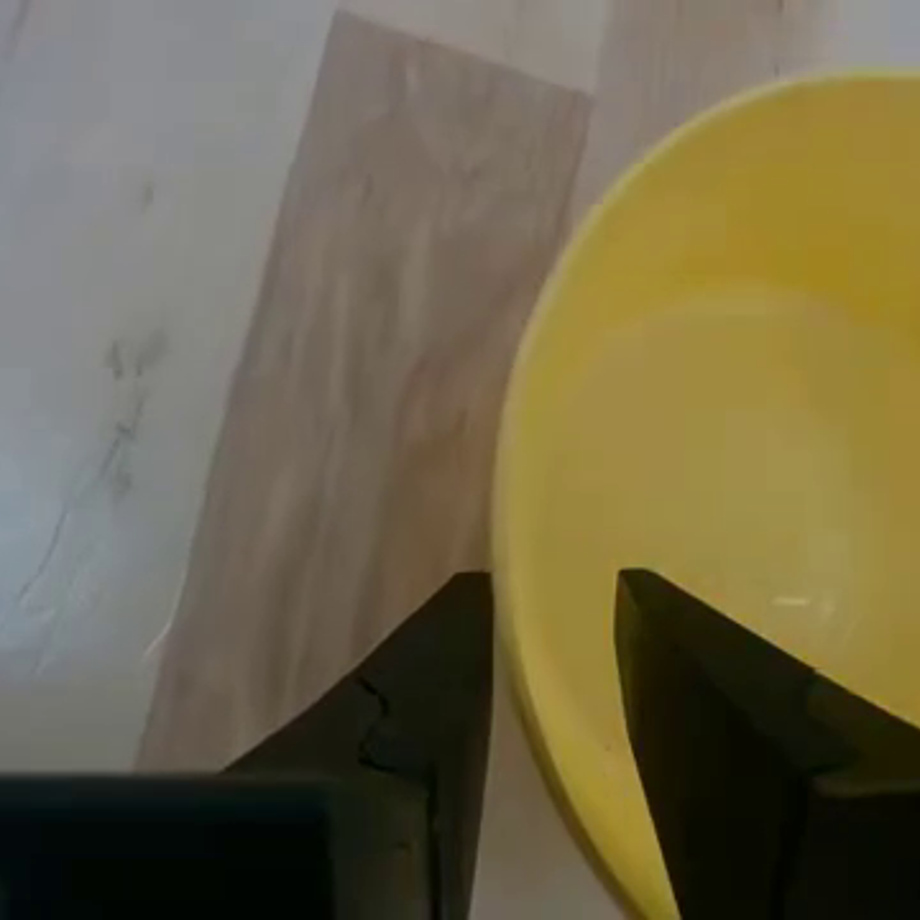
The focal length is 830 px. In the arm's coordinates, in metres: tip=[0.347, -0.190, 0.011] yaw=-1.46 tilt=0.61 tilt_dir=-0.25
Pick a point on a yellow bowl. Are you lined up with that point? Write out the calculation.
Yellow bowl: pixel (903, 405)
Going straight down, the gripper lands at: (527, 617)
Gap right in the image ≈ 0.067 m
Gap up in the image ≈ 0.037 m
Image right, in the arm's axes = (cos(yaw), sin(yaw)) = (cos(-1.46), sin(-1.46)) = (0.111, -0.994)
Image up, in the arm's axes = (-sin(yaw), cos(yaw)) = (0.994, 0.111)
Move = gap right × image right + gap up × image up = 0.067 × (0.111, -0.994) + 0.037 × (0.994, 0.111) = (0.044, -0.062) m
New position = tip + move = (0.347, -0.190) + (0.044, -0.062) = (0.391, -0.252) m
Length of the move = √(0.044² + (-0.062)²) = 0.076 m
Lined up (within 0.02 m)? 0.076 ≥ 0.02, so no
